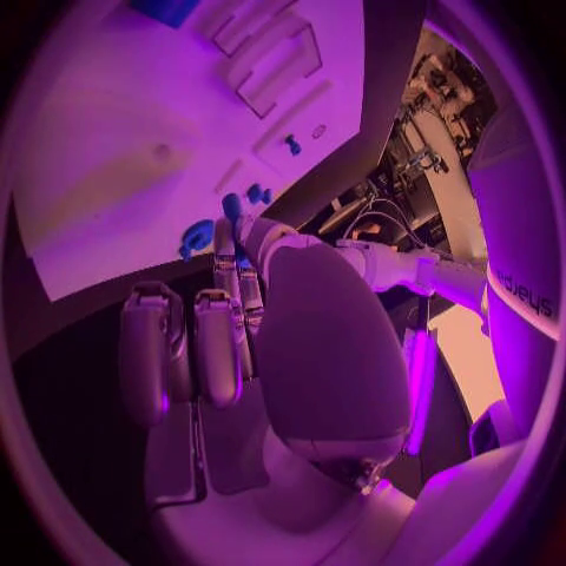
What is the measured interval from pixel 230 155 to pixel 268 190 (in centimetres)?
10.6

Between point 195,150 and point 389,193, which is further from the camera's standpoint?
point 389,193

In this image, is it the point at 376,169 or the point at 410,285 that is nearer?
the point at 410,285

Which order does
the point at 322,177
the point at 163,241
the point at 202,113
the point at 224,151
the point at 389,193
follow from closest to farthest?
the point at 202,113
the point at 224,151
the point at 163,241
the point at 322,177
the point at 389,193

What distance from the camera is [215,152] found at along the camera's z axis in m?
0.137

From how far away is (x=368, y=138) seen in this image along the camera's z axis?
0.277m

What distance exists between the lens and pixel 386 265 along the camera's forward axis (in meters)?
0.395

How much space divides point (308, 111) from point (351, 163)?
30.7 cm

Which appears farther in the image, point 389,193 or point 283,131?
point 389,193

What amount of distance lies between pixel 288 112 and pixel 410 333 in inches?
26.98

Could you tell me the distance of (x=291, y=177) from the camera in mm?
275

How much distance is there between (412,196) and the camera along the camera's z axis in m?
1.034

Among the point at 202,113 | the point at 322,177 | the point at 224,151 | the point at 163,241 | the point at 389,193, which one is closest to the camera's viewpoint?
the point at 202,113

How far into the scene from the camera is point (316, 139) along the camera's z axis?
0.199 m

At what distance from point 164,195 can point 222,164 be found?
7.1 centimetres

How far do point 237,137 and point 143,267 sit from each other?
0.224m

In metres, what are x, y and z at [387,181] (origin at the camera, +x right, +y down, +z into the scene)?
(0.468, -0.349, 0.537)

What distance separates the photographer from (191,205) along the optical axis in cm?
18.3

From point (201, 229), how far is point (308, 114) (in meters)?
0.201

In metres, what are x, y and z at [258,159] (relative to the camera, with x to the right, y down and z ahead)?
(-0.026, -0.128, 0.183)

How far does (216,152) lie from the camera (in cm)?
13.7

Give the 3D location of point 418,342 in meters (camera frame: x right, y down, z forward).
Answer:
(0.533, 0.186, 0.452)

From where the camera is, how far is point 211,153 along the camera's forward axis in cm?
13.5
